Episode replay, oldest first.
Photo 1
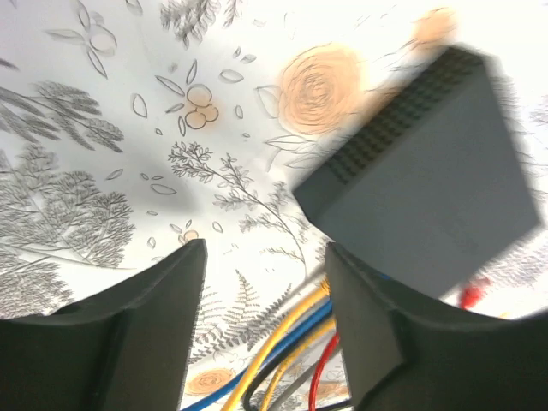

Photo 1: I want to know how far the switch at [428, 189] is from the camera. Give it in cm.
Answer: 16.7 centimetres, roughly.
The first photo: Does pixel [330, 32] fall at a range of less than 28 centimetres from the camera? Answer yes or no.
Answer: Yes.
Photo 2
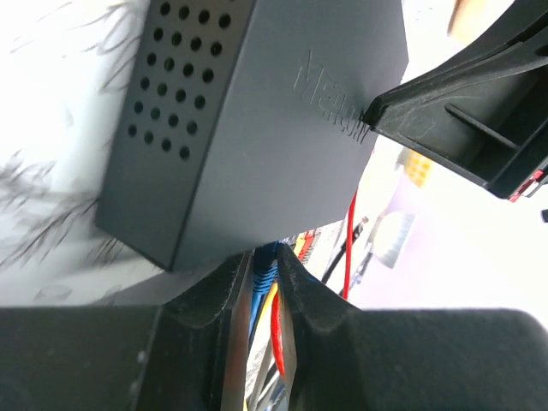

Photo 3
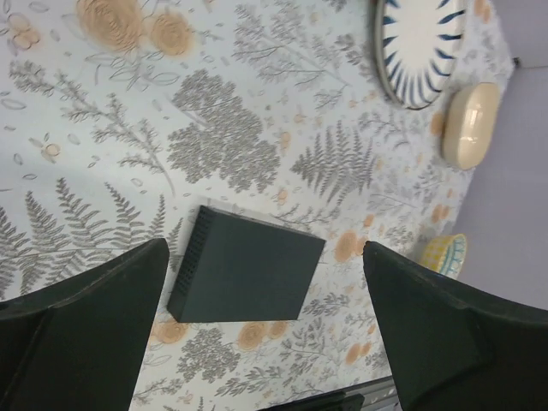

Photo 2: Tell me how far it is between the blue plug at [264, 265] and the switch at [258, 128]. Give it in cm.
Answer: That's roughly 8.0 centimetres.
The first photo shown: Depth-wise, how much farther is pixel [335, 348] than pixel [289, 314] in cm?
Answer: Looks like 3.8 centimetres.
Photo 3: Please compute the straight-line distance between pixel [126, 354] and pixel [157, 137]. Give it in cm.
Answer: Around 18.2 centimetres.
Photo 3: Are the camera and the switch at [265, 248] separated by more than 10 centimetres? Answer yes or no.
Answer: Yes.
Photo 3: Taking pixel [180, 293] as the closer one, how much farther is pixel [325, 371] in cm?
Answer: Roughly 23.0 centimetres.
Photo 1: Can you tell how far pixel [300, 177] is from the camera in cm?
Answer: Around 17.1 centimetres.
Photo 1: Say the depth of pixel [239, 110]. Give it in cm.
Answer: Pixel [239, 110] sits about 14.0 centimetres away.
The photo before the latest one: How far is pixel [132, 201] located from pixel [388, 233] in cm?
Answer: They're about 66.0 centimetres apart.
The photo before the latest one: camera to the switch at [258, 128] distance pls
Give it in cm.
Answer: 7.4 centimetres or so.
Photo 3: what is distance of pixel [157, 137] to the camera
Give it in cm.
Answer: Close to 25.5 centimetres.
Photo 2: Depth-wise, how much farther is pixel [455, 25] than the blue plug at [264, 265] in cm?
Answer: 31.6 centimetres more distance.
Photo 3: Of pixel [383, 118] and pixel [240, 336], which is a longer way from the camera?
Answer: Pixel [383, 118] is the more distant one.
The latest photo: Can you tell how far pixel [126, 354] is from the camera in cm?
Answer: Its depth is about 10.9 centimetres.
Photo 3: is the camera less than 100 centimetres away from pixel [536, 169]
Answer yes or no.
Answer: Yes.
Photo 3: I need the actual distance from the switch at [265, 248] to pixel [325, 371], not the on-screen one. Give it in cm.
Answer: My estimate is 30.2 centimetres.
